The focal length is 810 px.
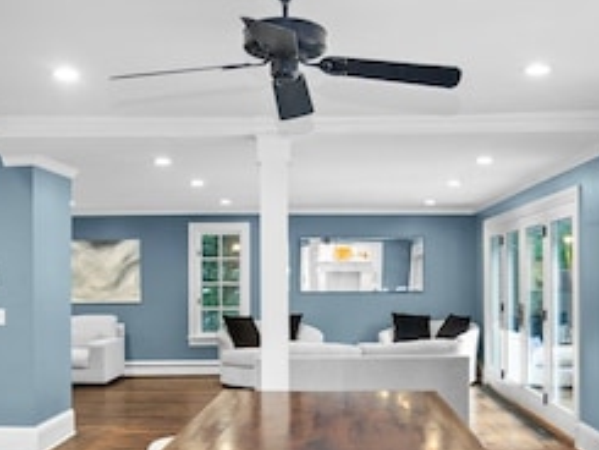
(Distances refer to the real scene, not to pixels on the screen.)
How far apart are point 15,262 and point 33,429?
126 cm

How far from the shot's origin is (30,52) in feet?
13.0

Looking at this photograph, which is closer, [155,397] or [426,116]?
[426,116]

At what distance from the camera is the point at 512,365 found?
9.04 meters

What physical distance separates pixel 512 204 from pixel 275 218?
15.4 feet

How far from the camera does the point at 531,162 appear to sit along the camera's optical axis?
6.92 m

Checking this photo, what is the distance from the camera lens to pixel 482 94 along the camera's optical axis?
4703 millimetres

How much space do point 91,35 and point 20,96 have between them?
1.39 m

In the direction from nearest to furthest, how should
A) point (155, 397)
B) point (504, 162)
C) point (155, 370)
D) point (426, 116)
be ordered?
point (426, 116) → point (504, 162) → point (155, 397) → point (155, 370)

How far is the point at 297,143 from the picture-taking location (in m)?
5.81

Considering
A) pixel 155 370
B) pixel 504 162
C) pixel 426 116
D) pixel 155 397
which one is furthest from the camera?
pixel 155 370

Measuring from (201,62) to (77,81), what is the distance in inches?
32.9

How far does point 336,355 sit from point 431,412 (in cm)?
304

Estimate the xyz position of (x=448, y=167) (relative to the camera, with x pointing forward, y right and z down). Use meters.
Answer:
(7.21, 1.32, -0.49)

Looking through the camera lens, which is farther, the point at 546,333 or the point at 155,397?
the point at 155,397

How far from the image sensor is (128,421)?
7.54 meters

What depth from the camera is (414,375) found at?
6180 millimetres

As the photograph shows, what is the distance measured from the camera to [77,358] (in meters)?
10.1

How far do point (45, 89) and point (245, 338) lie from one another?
6025 millimetres

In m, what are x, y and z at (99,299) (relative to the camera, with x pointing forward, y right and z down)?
(11.46, -2.84, 1.09)

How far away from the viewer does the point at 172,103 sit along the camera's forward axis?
16.1 feet

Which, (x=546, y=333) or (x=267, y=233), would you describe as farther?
(x=546, y=333)

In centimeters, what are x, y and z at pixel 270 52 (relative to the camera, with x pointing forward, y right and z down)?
(279, -10, -56)
